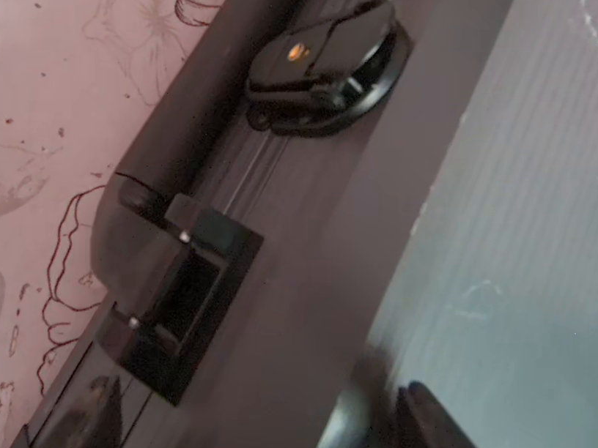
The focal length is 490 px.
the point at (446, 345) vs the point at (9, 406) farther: The point at (9, 406).
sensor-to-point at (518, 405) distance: 133 millimeters.
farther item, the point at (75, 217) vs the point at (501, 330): The point at (75, 217).
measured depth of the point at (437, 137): 99 millimeters.
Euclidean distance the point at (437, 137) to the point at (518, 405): 70 millimeters.
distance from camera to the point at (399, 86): 104 millimeters.
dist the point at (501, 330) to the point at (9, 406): 139 millimeters.
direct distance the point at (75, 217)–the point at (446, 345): 113 millimeters.
